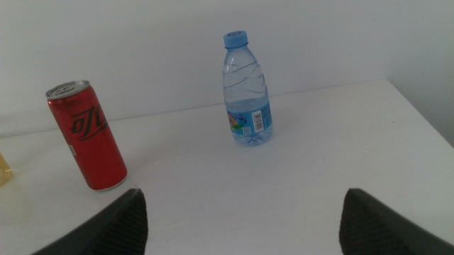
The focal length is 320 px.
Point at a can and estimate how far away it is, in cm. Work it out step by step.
Position in the image: (87, 134)
Edge pixels: (64, 82), (111, 187)
Apparent size = sqrt((111 - 64)**2 + (187 - 82)**2) = 115 px
True size ~ 15.6 cm
Depth = focal length * true size / apparent size = 320 * 15.6 / 115 = 43.4 cm
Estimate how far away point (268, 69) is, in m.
0.612
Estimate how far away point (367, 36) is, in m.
0.572
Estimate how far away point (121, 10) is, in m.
0.572
